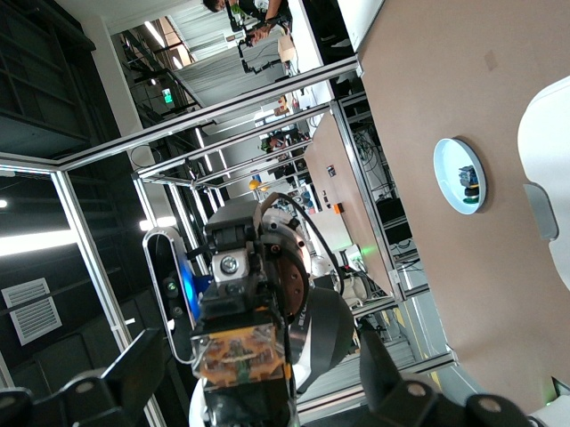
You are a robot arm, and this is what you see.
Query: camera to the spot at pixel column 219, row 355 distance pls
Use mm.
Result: Approximately 128 mm
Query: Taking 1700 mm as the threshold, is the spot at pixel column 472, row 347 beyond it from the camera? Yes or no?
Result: No
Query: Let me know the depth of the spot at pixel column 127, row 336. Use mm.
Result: Approximately 1290 mm
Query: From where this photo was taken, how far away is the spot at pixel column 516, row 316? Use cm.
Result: Approximately 77 cm
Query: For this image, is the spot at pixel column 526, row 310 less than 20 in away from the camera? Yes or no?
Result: No
